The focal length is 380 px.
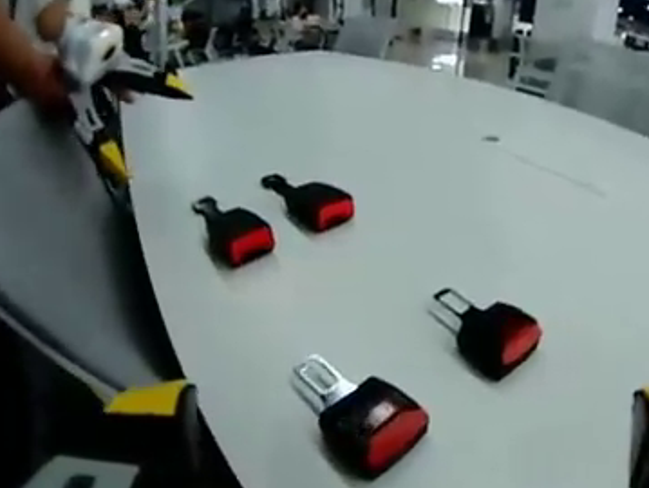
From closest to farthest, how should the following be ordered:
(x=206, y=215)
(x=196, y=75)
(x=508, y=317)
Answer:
(x=508, y=317) → (x=206, y=215) → (x=196, y=75)

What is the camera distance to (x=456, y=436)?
0.202 meters

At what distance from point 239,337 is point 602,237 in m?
0.413

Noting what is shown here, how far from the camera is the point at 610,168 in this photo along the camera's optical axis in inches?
21.77

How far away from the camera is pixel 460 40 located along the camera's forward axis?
5000mm

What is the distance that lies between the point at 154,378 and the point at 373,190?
0.343m

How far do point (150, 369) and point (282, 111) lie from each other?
69.3cm

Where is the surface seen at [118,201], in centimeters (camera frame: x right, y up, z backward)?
(-30.9, 5.7, -50.7)

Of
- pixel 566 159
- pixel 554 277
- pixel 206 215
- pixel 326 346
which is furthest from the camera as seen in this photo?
pixel 566 159

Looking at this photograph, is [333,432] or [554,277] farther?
[554,277]

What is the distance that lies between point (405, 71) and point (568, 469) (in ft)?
4.718

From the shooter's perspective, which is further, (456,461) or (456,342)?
(456,342)

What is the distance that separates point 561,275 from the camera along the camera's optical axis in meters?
0.319

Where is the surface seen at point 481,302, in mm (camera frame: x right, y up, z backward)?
(130, -51, -299)

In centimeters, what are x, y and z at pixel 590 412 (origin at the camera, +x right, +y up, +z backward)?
(17.3, -12.0, -19.5)

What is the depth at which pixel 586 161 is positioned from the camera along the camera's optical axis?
1.896 ft

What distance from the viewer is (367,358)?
0.857ft

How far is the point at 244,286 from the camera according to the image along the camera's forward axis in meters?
0.331

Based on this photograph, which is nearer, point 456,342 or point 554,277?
point 456,342

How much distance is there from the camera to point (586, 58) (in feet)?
3.396

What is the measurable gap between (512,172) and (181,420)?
0.568 m

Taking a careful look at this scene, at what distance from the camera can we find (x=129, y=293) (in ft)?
1.106

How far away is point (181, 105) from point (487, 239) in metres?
0.878
